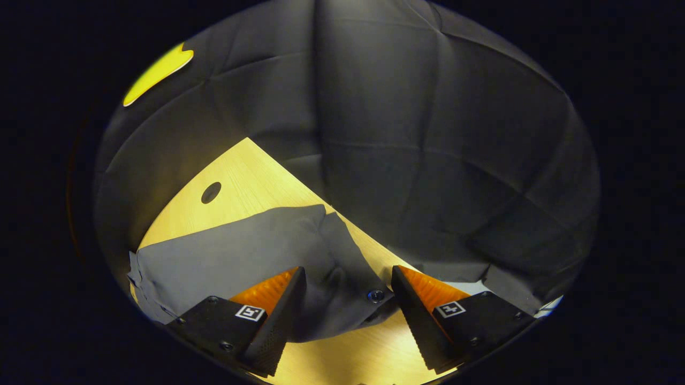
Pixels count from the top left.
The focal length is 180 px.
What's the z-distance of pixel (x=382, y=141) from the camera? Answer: roughly 0.371m
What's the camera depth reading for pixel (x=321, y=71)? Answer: roughly 0.279m
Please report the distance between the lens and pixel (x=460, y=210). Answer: roughly 0.389m
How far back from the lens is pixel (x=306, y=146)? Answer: roughly 0.458m
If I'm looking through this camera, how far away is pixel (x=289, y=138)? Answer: roughly 0.414m
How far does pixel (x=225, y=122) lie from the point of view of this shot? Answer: roughly 0.264m
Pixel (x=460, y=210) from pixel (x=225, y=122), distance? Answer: roughly 0.622m
